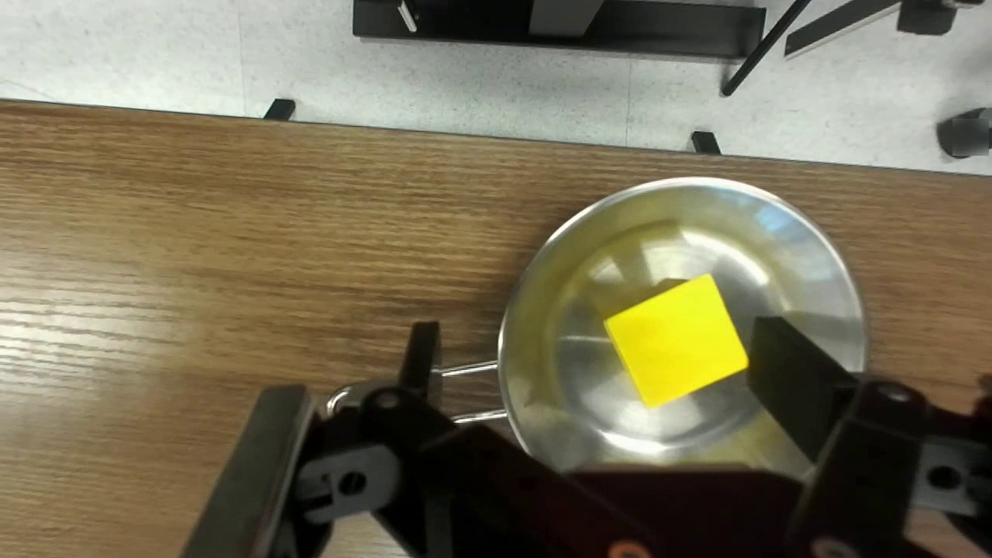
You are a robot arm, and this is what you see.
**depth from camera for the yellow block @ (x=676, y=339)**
It's about 21.1 centimetres away.

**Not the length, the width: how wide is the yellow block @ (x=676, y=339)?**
Best guess: 4.2 centimetres.

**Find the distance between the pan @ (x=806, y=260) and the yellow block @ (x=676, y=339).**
Looks like 6.2 centimetres.

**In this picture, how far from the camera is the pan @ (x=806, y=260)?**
Depth: 22.0 centimetres.

